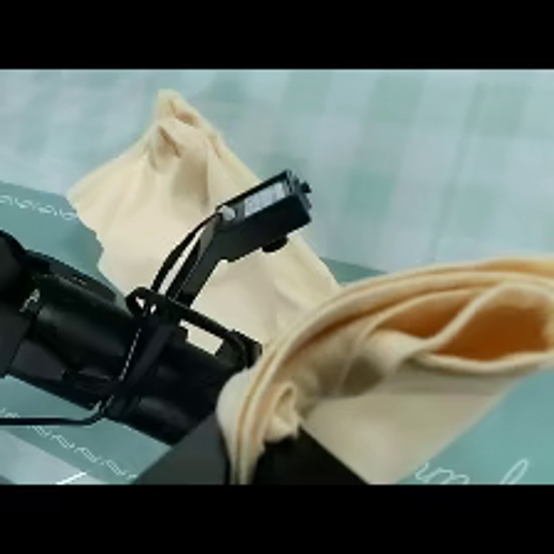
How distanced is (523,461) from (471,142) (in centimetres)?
24.0

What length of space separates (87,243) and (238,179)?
0.184 meters

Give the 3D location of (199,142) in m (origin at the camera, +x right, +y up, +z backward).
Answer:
(-0.038, 0.151, -0.517)

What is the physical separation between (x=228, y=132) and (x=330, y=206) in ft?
0.411

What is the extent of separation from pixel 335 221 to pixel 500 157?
0.133m

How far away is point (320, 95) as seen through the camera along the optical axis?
1.612 ft

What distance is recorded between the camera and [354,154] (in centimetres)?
47.6

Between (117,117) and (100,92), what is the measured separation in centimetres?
4.0

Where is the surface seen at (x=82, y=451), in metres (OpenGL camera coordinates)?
(-0.162, -0.148, -0.584)

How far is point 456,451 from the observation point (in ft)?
1.404

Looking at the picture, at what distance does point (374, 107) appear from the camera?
470 millimetres

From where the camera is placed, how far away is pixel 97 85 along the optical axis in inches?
23.61

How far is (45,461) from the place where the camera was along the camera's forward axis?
605 mm

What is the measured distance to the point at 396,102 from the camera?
0.462 m

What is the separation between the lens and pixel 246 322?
1.628 ft

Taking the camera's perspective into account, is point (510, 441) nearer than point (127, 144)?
Yes

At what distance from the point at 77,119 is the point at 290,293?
1.025ft

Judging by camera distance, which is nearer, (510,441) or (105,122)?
(510,441)

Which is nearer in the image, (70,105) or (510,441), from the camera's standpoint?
(510,441)

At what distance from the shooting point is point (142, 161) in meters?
0.550

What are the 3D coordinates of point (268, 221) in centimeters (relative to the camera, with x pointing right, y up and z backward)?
(1.7, 5.2, -34.1)
